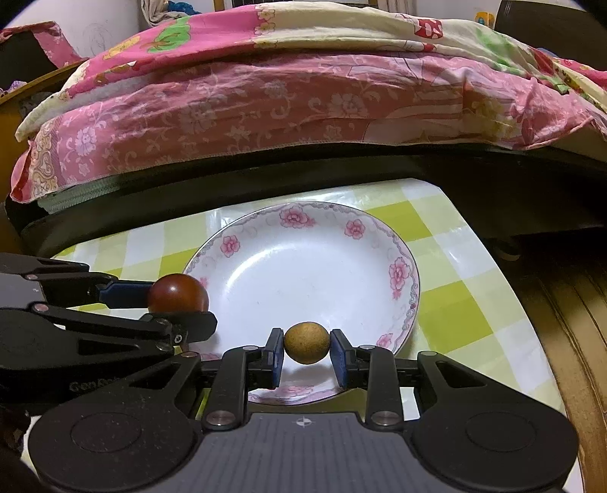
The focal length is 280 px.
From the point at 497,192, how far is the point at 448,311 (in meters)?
0.26

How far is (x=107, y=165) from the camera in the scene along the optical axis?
0.882 feet

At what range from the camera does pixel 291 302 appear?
0.712 ft

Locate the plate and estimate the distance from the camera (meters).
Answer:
[304,273], 0.234 meters

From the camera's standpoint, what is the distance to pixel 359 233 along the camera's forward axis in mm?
238

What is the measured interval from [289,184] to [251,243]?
96mm

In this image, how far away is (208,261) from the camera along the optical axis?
0.759ft

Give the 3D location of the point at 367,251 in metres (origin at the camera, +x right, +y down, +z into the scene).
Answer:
(0.051, -0.013, 0.230)

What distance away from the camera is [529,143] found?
0.876 feet

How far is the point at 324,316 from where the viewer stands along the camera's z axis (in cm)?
20.5

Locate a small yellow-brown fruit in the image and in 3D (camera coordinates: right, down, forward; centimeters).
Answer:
(306, 342), at (0.0, 3.8, 13.9)

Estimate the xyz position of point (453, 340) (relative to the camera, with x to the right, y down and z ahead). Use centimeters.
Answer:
(10.8, 5.4, 18.1)

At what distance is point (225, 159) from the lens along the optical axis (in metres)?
0.29

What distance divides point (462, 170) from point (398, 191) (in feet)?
0.35

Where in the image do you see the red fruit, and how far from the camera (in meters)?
(177, 294), 0.159 meters

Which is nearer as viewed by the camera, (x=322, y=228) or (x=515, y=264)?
(x=322, y=228)

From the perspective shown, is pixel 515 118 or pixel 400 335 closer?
pixel 400 335

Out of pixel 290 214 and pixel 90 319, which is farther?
pixel 290 214

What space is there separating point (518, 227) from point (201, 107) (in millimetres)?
510

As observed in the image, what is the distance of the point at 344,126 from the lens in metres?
0.28
